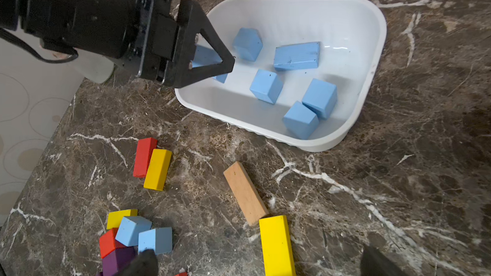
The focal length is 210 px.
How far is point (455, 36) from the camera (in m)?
0.233
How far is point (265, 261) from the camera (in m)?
0.225
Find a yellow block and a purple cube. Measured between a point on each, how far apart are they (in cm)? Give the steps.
Yellow block: pixel (279, 262), depth ≈ 22.0 cm
Purple cube: pixel (120, 257), depth ≈ 29.1 cm
Difference across the image ≈ 21.7 cm
Depth difference = 29.1 - 22.0 = 7.1 cm
Distance = √(difference across the image² + depth difference²) = √(21.7² + 7.1²) = 22.8 cm
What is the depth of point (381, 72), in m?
0.252
